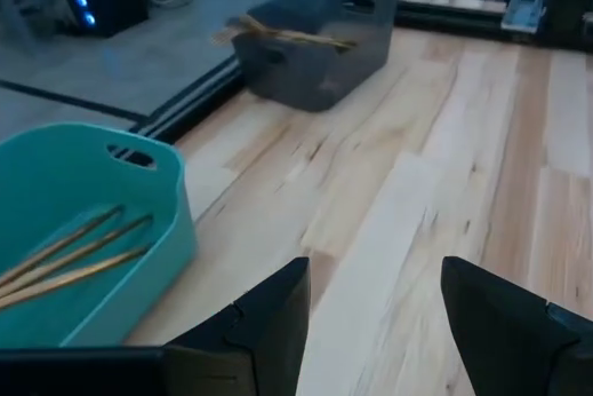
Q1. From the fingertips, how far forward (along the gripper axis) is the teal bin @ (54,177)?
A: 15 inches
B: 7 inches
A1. B

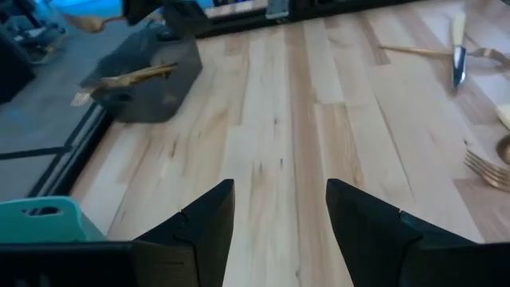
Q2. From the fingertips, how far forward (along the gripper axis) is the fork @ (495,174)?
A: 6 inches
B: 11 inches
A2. A

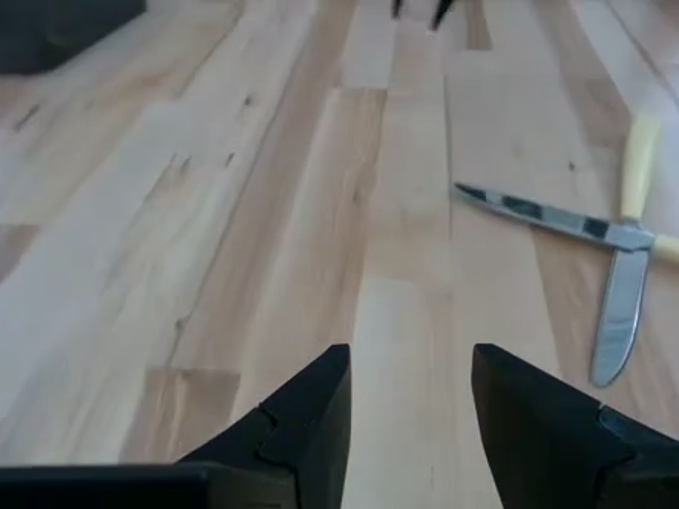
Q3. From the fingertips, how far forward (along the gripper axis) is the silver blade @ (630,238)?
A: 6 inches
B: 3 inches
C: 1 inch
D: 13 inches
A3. A

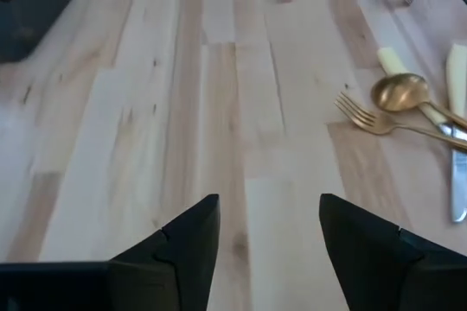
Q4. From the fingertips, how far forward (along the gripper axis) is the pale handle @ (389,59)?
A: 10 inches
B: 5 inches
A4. A

